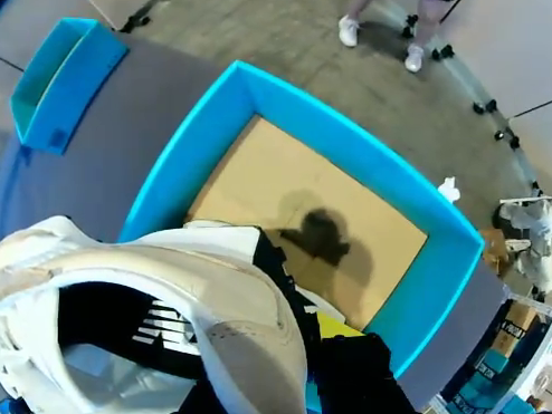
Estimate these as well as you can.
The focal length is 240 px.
Which is farther out, the spot at 383,207 or the spot at 447,68? Answer in JSON.
Answer: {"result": "spot at 447,68"}
How far is the spot at 449,219 from where the picture was taken? Measure in centimeters. Answer in JSON.
Answer: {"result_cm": 22.7}
Looking at this photo, what's the depth of the spot at 319,249? Measure in centimeters. Answer in JSON.
Answer: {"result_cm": 35.0}
Depth order question: does the spot at 455,124 come after the spot at 191,199 going away from the camera? Answer in JSON.
Answer: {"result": true}
Depth of the spot at 395,134 from the viewer? Measure in centimeters. Answer in JSON.
Answer: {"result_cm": 111.8}
Could you work out the distance between the spot at 447,68 and the spot at 319,249? Measure in centimeters. Answer in JSON.
Answer: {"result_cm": 173.7}
